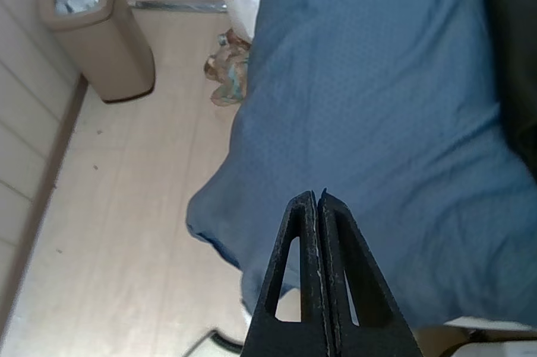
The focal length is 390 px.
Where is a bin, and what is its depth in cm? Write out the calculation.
Position in the image: (103, 47)
Edges: (70, 58), (138, 24)
Span in the image = √((138 - 70)² + (58 - 24)²) = 76 px
Actual span ≈ 23.0 cm
Depth = focal length × actual span / span in the image = 390 × 23.0 / 76 = 118.0 cm
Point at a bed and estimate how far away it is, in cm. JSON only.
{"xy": [376, 147], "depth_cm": 34.4}
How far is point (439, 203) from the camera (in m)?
0.33
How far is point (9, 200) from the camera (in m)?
1.09
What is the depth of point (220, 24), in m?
1.40
